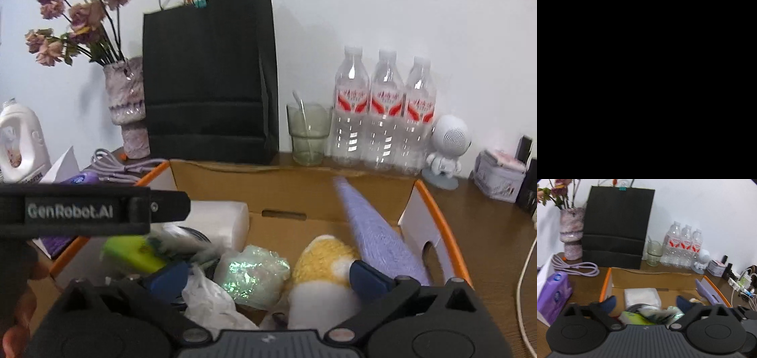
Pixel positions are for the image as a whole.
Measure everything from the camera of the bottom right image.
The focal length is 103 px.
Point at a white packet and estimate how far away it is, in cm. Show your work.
Location: (642, 296)
Edge pixels: (624, 298), (659, 297)
Size in pixels = sqrt((659 - 624)**2 + (298 - 297)**2) = 35 px
True size ~ 8.7 cm
Distance from the camera = focal length * true size / size in pixels = 103 * 8.7 / 35 = 25.6 cm
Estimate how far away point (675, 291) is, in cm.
34.7
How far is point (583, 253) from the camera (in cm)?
36.1
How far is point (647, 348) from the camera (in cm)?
4.1
